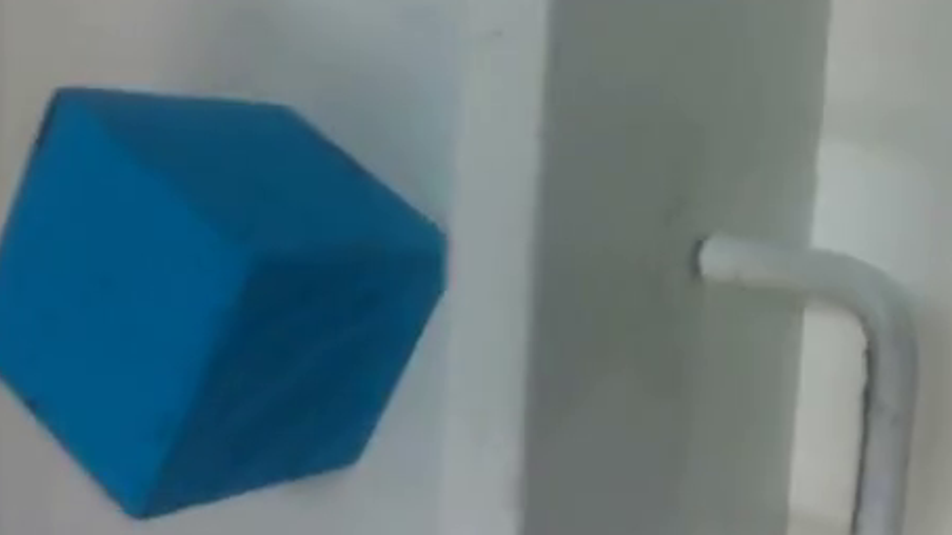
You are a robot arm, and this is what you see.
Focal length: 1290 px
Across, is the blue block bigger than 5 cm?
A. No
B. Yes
B.
